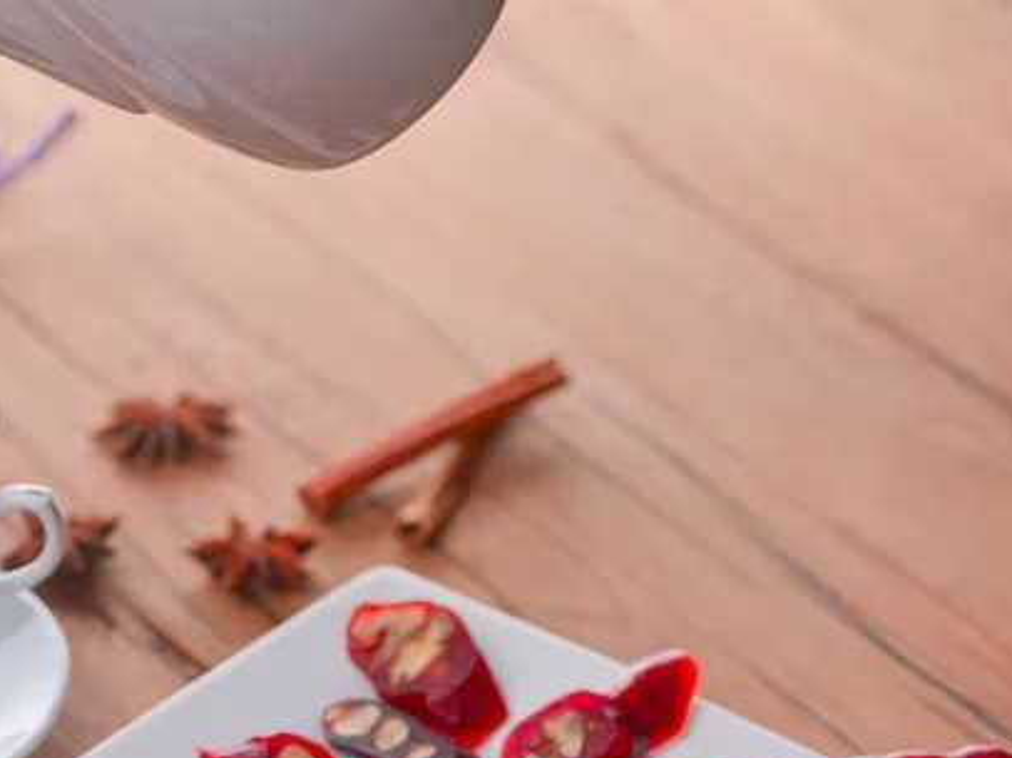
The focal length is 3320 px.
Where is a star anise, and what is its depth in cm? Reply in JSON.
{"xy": [165, 428], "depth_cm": 77.7}
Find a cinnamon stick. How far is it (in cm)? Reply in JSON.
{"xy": [431, 433], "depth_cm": 78.3}
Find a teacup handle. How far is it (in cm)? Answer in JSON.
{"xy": [18, 575], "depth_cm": 70.2}
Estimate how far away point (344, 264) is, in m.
0.866
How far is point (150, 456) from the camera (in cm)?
78.1
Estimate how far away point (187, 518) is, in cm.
76.8
